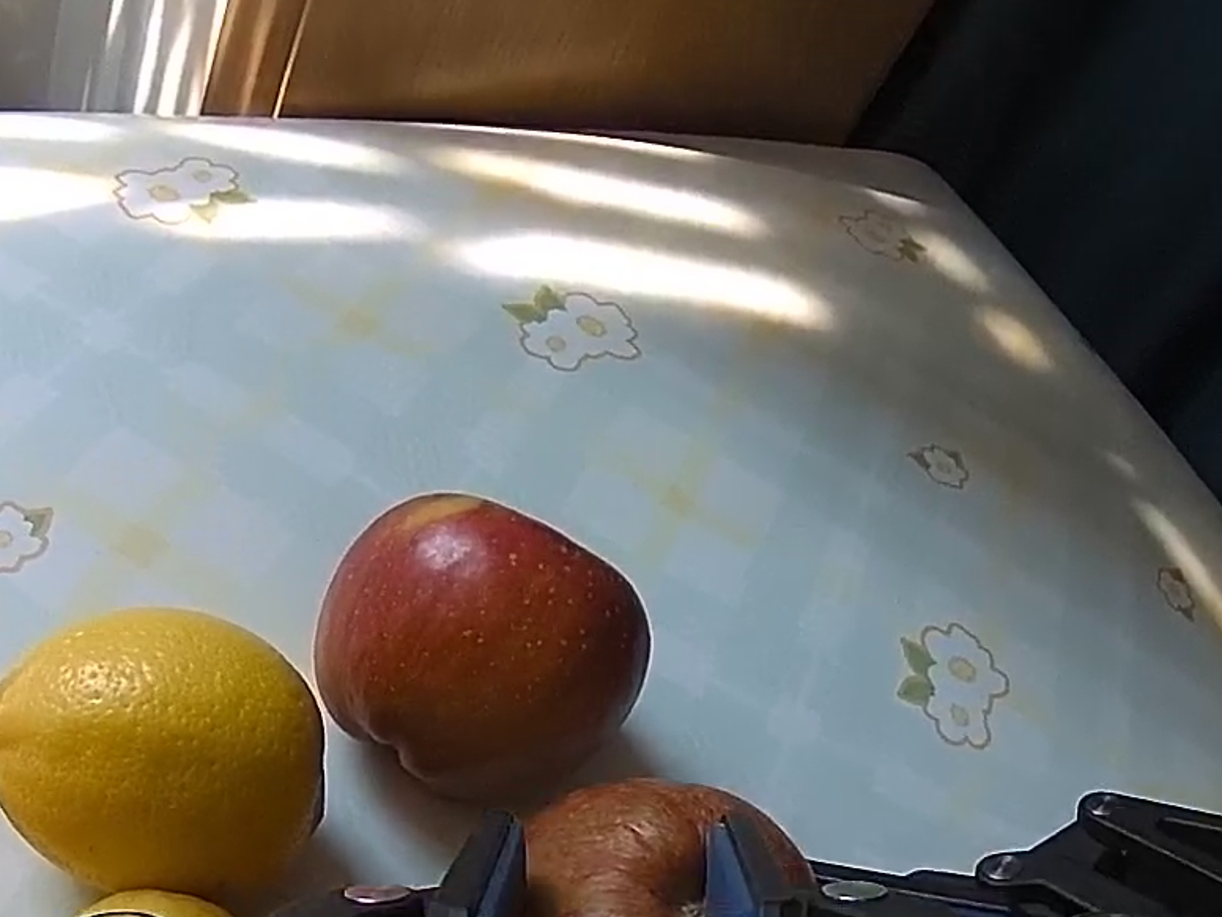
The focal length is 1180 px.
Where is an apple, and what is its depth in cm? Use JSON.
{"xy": [477, 645], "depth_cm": 22.6}
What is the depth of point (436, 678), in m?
0.227
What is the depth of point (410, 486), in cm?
31.3
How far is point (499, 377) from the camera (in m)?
0.352
